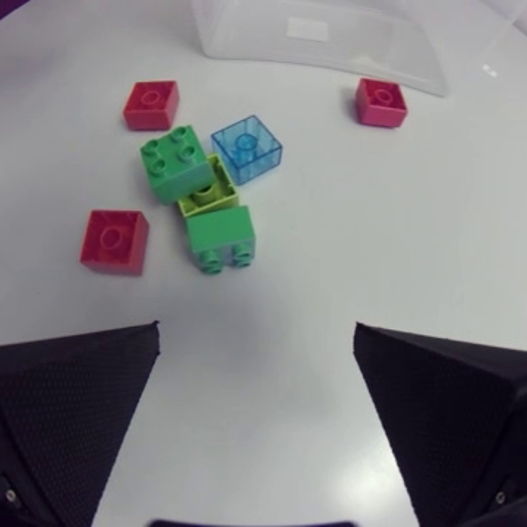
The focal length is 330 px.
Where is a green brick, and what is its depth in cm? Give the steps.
Pixel: (177, 167)
Edges: (148, 178), (203, 151)
Size in the image = √((203 - 148)² + (178 - 151)²) = 61 px
True size ≈ 3.1 cm
Depth = focal length × true size / size in the image = 330 × 3.1 / 61 = 16.8 cm
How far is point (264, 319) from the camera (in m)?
0.176
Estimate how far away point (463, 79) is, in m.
0.264
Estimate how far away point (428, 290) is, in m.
0.184
